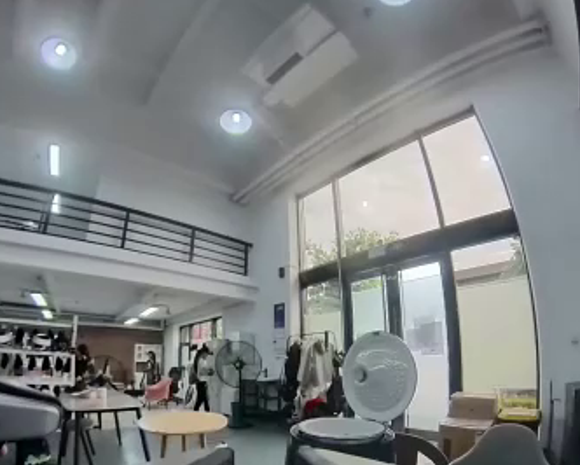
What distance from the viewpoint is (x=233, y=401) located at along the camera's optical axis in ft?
14.09

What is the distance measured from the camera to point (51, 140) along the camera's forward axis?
198.91 inches

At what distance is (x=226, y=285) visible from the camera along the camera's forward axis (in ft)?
16.93

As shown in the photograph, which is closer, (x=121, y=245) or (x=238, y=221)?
(x=121, y=245)

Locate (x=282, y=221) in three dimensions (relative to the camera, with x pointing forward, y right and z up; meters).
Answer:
(5.712, -0.161, 0.242)

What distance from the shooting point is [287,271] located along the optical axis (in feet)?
16.81

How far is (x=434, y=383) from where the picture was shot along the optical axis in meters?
2.89

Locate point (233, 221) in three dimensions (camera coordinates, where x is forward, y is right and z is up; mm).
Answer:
(6239, -1305, 292)

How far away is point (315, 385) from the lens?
3.55m

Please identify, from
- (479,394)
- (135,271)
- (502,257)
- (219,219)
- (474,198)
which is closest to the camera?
(479,394)

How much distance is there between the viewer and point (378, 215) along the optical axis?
449.1 cm

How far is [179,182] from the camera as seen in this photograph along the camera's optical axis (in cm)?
571.5

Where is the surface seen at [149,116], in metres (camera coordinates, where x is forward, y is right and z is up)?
(5.076, -2.711, 2.491)

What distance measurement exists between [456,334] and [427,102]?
3.46 metres

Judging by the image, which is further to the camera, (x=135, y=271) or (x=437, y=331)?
(x=135, y=271)

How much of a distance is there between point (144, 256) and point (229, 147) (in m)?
2.99

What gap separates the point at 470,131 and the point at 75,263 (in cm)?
628.6

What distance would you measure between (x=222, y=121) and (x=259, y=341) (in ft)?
13.89

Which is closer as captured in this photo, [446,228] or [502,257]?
[502,257]

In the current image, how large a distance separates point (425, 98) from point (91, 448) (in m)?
6.64

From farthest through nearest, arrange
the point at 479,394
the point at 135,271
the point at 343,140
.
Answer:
1. the point at 343,140
2. the point at 135,271
3. the point at 479,394

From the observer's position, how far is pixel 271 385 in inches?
166.51

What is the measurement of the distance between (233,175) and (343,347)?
4679 millimetres
